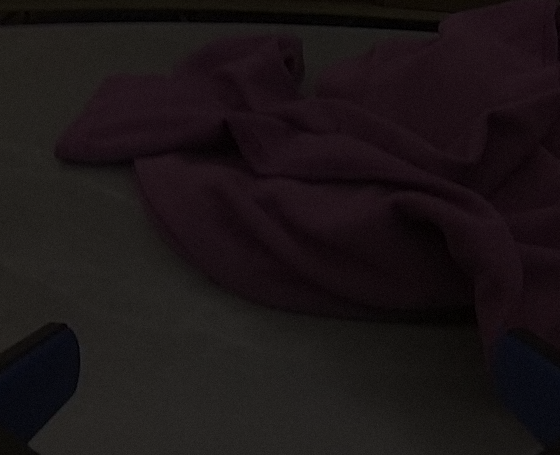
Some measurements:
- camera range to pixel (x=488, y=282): 23.6 centimetres
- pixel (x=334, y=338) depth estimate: 29.1 centimetres
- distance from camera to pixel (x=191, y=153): 39.3 centimetres
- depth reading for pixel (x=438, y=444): 24.4 centimetres
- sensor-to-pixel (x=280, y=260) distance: 30.0 centimetres
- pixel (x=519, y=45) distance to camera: 38.0 centimetres
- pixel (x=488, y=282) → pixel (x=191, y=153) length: 21.7 centimetres
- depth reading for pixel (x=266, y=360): 28.1 centimetres
